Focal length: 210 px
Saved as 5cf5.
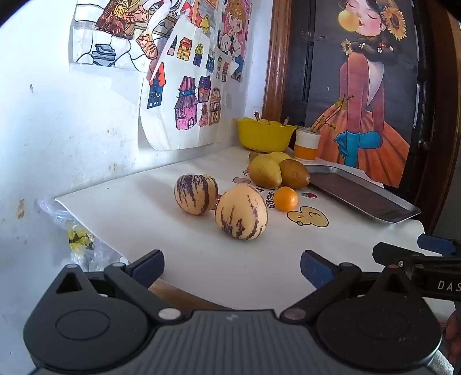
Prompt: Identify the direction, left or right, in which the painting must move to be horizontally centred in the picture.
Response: left

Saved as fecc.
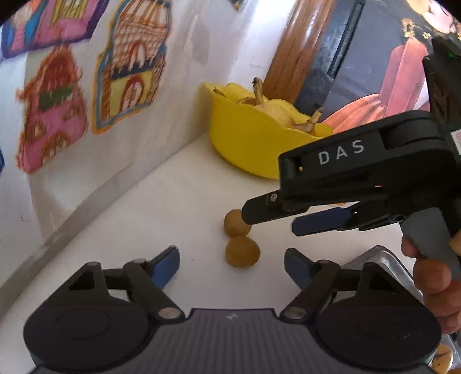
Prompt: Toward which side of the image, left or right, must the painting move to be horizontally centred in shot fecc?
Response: right

